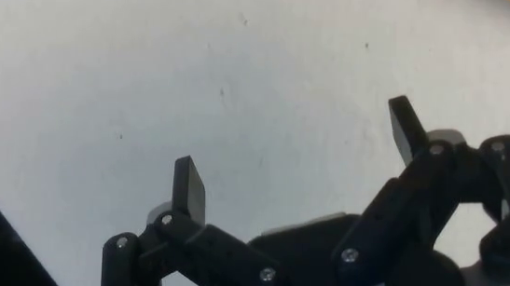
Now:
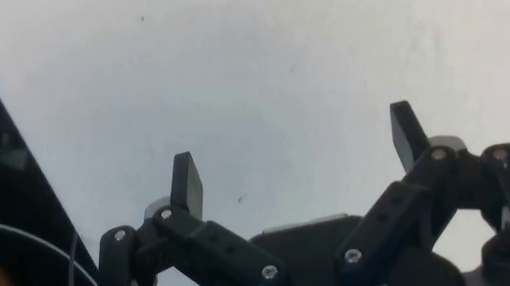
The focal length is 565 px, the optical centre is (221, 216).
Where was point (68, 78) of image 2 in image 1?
[58, 188]
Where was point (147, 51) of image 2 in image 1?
[125, 159]
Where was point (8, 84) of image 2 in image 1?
[5, 199]
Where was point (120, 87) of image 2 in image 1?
[105, 190]
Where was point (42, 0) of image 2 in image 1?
[26, 128]
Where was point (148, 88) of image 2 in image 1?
[131, 189]
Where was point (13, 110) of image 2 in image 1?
[12, 220]
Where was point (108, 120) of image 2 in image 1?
[99, 219]
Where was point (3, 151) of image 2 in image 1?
[7, 253]
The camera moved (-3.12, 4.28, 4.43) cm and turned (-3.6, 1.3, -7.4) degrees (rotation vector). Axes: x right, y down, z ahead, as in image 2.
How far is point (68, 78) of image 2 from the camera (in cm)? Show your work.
In image 1: (58, 188)
Lens distortion: small
With the camera's turn undone = (58, 188) rotated by (3.6, -1.3, 7.4) degrees = (50, 130)
Shift in y = 130 - 78 = 52 px
Pixels from centre = 130 - 216 = -86 px
Depth = (focal length × move down - pixels from centre × move ahead) / shift = (565 × 4.28 - (-86) × 4.43) / 52 = (2418.2 - (-380.98)) / 52 = 2799.18 / 52 = 53.8 cm
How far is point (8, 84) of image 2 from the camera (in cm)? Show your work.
In image 1: (5, 199)
Lens distortion: small
With the camera's turn undone = (5, 199) rotated by (3.6, -1.3, 7.4) degrees = (-5, 134)
Shift in y = 134 - 84 = 50 px
Pixels from centre = 134 - 216 = -82 px
Depth = (focal length × move down - pixels from centre × move ahead) / shift = (565 × 4.28 - (-82) × 4.43) / 50 = (2418.2 - (-363.26)) / 50 = 2781.46 / 50 = 55.6 cm
